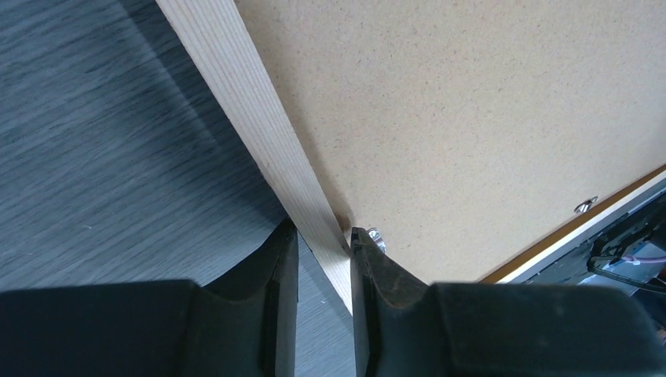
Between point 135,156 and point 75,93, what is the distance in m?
0.023

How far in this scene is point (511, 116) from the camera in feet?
0.538

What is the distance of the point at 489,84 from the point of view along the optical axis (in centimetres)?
14.5

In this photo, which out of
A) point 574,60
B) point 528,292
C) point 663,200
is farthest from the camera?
point 663,200

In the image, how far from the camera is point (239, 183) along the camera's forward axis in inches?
4.99

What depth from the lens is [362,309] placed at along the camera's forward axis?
8.9cm

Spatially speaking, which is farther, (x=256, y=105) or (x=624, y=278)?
(x=624, y=278)

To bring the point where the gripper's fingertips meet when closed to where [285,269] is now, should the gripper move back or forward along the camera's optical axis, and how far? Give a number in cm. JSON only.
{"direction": "back", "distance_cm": 5.4}

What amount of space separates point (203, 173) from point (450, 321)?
10.2 centimetres

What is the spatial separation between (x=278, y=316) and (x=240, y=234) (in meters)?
0.066

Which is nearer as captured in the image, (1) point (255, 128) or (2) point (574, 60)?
(1) point (255, 128)

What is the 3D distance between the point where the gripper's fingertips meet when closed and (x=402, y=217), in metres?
0.046

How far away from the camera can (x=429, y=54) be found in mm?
123

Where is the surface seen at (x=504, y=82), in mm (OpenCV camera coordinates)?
(76, -47, 148)

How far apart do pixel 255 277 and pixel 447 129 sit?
10.8cm

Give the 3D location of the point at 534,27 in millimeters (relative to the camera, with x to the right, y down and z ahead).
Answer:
(82, -66, 137)

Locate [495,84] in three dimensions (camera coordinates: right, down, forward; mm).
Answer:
(71, -46, 147)

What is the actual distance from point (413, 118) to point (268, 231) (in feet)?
0.254

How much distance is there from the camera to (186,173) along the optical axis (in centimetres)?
11.5

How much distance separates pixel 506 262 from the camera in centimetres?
26.4

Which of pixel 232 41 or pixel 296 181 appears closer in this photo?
pixel 232 41

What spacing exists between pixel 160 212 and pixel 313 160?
0.058 metres

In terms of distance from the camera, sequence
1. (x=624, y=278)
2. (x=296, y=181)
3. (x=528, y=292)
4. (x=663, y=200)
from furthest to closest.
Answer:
(x=624, y=278) → (x=663, y=200) → (x=296, y=181) → (x=528, y=292)

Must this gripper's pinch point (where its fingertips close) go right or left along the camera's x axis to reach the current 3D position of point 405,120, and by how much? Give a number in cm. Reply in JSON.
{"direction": "right", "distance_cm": 3.3}

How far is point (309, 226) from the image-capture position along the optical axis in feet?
0.446

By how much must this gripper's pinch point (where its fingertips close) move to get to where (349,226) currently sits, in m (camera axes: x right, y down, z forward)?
(0.011, -0.001, 0.011)

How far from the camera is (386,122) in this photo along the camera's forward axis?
5.26 inches
